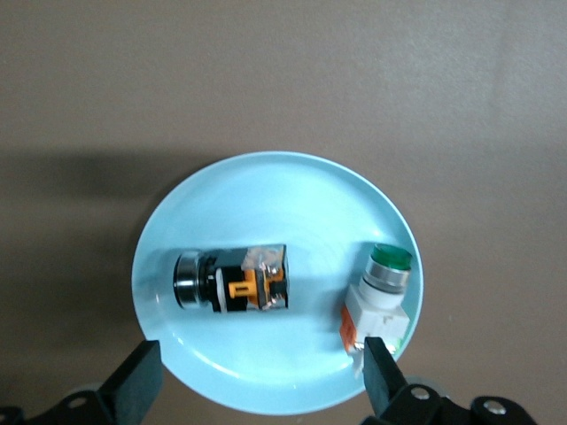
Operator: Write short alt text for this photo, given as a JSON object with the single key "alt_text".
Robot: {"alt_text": "Two electrical push-button components, one black and orange and one white with a green top, on a light blue plate with dark gripper fingers at the bottom edge."}
Operator: Is pixel (26,353) or pixel (246,259) the nearer one?
Robot: Pixel (246,259) is closest.
Operator: Determine whether the orange switch at (232,280) is located at a distance greater than 30cm from the camera. (yes/no)
Robot: no
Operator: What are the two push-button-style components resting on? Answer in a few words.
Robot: A light blue plate
Operator: If I'm looking through this camera, how far away is pixel (54,142)?
Robot: 20.8cm or so.
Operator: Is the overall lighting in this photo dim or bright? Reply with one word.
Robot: Dim
